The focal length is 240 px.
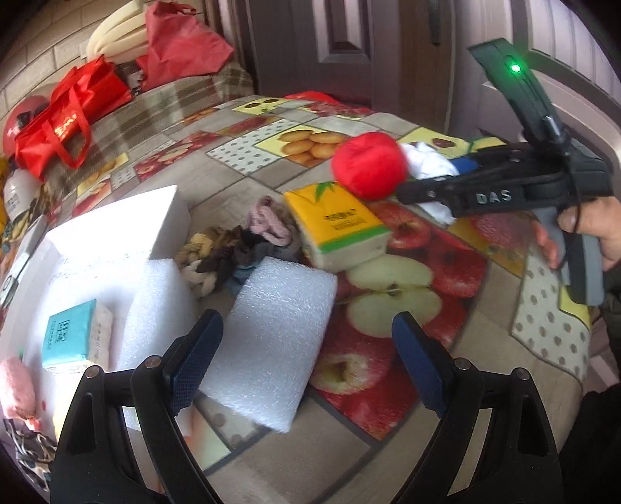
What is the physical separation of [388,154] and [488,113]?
0.48m

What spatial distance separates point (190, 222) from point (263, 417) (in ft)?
0.58

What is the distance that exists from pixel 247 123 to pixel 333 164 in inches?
11.27

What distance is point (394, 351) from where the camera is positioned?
0.12 meters

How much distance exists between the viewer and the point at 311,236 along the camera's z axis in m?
0.14

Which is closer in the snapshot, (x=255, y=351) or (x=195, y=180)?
(x=255, y=351)

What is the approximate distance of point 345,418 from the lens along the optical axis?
9.8cm

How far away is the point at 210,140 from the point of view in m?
0.35

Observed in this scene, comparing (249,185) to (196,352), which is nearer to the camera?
(196,352)

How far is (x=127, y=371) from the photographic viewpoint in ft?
0.20

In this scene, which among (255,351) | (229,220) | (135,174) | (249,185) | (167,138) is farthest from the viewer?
(167,138)

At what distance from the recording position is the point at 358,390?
0.350 feet

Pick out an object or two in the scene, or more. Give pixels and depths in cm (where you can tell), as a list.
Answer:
- white box [117,233]: 19.8 cm
- teal tissue pack [74,333]
- red ball [369,167]: 17.5 cm
- white foam block [272,341]: 10.8 cm

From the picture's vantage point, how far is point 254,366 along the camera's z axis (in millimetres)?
100

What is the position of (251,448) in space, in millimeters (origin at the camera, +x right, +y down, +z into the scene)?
(-28, 98, 88)

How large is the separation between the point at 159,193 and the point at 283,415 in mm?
197

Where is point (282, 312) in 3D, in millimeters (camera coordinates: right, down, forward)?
(-12, 30, 119)

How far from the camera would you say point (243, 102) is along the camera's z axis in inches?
19.91
